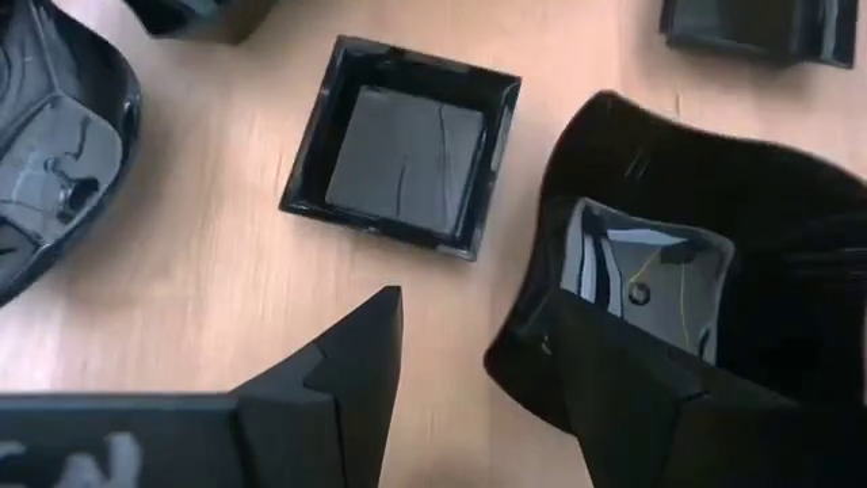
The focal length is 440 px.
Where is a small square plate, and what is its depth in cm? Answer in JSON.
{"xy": [407, 143], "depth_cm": 15.0}
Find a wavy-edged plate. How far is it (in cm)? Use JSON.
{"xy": [718, 271], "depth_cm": 13.5}
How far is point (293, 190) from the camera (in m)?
0.137
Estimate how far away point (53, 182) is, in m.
0.150
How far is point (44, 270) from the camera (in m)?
0.130
